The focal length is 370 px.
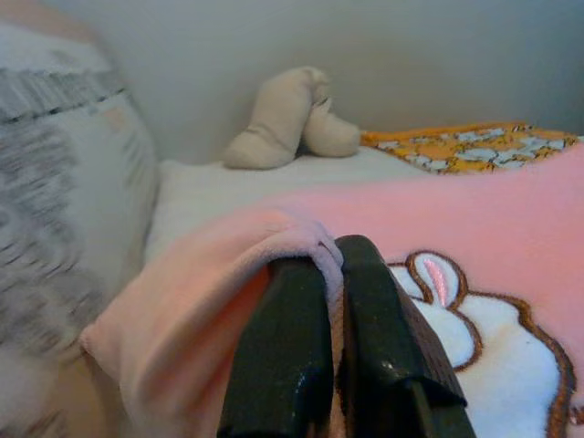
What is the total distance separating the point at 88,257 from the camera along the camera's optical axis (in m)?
0.418

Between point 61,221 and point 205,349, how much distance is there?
0.400 metres

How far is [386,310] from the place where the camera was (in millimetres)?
66

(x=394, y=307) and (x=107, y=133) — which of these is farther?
(x=107, y=133)

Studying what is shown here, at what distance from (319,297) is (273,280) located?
1.1 centimetres

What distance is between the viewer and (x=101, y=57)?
0.946m

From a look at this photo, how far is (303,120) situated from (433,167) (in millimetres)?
430

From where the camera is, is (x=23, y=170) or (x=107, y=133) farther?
(x=107, y=133)

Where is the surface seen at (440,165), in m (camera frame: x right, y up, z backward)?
(0.427, 0.159, -1.088)

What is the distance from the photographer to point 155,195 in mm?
904

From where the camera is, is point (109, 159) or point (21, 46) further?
point (109, 159)

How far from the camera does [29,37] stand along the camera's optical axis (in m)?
0.582

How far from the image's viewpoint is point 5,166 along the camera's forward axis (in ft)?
1.246

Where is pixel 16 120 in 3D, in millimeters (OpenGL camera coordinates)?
(-330, 118, -438)

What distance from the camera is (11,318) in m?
0.279

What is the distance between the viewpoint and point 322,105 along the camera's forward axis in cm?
122.6

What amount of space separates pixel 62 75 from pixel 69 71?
0.056 m
